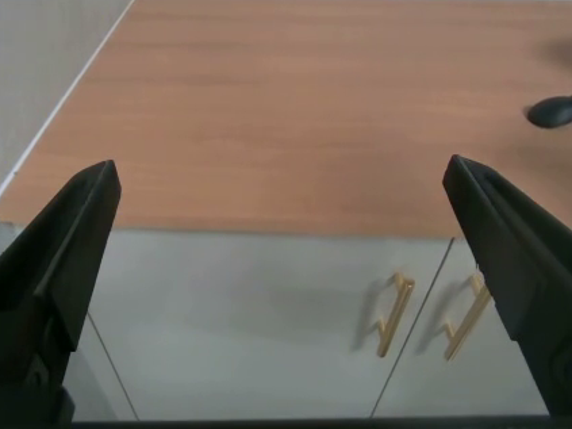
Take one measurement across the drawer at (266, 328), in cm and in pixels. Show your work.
Real size ≈ 38.7 cm
Edges: (94, 323), (408, 333)
Size in pixels = √((408 − 94)² + (333 − 323)²) = 314 px
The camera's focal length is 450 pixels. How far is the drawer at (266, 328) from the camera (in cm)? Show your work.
Distance from the camera = focal length × real size / size in pixels = 450 × 38.7 / 314 = 55.5 cm
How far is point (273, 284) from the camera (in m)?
0.46
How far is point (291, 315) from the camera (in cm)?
51.7
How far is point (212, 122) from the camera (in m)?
0.50
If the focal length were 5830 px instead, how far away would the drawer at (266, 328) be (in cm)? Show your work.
Distance from the camera = focal length × real size / size in pixels = 5830 × 38.7 / 314 = 718.5 cm
